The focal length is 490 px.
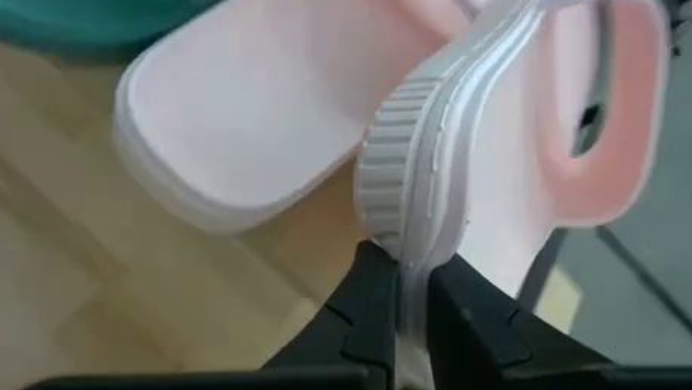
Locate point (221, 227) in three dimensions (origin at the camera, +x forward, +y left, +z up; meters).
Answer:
(0.168, 0.041, -0.011)

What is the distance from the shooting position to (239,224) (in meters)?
0.169

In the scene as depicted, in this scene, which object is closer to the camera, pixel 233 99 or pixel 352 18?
pixel 233 99

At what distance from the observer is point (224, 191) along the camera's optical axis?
16.6cm

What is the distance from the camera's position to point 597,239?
1.931 meters

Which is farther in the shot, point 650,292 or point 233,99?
point 650,292

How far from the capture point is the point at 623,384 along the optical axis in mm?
36

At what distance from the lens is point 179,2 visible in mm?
179

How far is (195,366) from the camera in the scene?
0.312 m

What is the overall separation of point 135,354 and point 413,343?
0.254 m

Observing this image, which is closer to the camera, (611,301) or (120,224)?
(120,224)

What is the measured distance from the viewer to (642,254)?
6.695 ft

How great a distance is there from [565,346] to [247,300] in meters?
0.296

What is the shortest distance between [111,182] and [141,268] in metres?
0.058

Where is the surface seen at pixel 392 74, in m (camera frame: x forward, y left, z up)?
(0.226, -0.022, 0.056)

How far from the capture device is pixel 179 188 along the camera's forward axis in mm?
161

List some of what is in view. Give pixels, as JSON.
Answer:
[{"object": "strap", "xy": [600, 77]}]

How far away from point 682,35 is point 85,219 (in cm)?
335.3
